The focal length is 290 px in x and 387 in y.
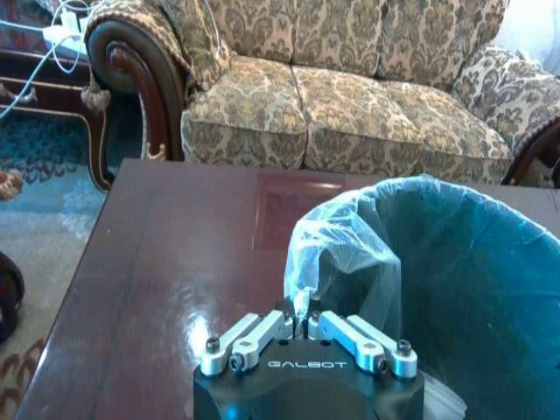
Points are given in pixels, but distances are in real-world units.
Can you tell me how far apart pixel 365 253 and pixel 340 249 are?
0.02 metres

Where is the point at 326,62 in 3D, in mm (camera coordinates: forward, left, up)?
(1629, -252, 639)

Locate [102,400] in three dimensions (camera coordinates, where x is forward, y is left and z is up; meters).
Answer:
(0.398, 0.254, -0.200)

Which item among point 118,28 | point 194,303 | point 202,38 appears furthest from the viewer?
point 202,38

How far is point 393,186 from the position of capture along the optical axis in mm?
289

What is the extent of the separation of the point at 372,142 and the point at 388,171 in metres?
0.15

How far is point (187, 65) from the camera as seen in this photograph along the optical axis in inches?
45.31

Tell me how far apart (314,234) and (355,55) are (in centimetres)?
161.0

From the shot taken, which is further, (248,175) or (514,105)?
(514,105)

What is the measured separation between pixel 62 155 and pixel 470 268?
5.897ft

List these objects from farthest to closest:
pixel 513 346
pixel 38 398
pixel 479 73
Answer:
pixel 479 73, pixel 38 398, pixel 513 346

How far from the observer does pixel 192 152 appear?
1.19 m

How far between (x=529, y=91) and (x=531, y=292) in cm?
163.4

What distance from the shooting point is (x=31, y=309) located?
3.450 ft

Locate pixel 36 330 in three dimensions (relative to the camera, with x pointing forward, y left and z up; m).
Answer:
(1.005, 0.875, -0.318)

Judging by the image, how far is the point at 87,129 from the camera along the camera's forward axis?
1.23 meters

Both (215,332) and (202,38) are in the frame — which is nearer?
(215,332)

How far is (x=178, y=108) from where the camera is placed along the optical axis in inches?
45.22

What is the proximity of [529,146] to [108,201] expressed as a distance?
178.7cm

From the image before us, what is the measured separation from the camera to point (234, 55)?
1.51 m

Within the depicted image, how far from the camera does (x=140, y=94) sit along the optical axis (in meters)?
1.10

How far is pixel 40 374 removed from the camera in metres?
0.41

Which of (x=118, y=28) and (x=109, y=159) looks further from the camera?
(x=109, y=159)
